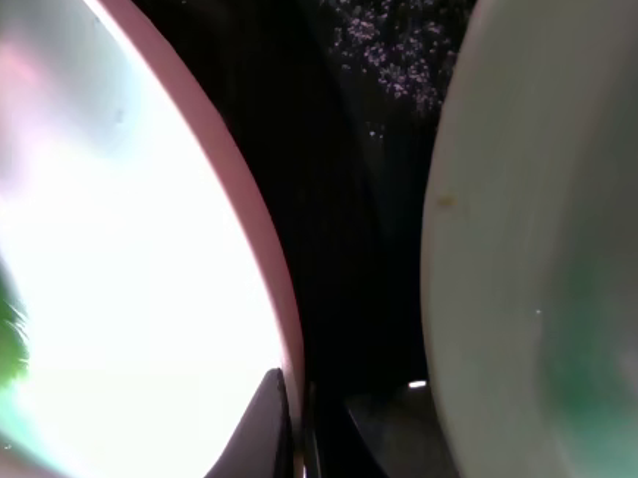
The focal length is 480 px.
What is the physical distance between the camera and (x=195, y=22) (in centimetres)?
8.0

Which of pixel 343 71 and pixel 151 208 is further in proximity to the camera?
pixel 151 208

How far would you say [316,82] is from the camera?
0.07m

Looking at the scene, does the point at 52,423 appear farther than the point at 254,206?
Yes

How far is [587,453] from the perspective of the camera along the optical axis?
0.08 m

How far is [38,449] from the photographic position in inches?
5.97

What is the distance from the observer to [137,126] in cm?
9.0

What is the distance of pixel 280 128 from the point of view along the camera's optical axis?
8.0 centimetres

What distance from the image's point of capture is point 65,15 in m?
0.08

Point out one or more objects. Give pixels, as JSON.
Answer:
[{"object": "black tray floor", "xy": [367, 191]}]

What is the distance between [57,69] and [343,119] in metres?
0.06

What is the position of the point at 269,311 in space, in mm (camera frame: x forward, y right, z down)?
(92, -10, 14)

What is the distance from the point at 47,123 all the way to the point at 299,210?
5.8 centimetres

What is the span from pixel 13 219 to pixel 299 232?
0.08 meters

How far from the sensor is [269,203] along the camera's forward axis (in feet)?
0.29

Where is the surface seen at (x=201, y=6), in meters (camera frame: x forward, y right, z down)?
(0.078, -0.020, -0.039)

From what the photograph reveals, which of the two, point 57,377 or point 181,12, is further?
point 57,377

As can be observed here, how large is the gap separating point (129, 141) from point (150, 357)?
0.05 meters
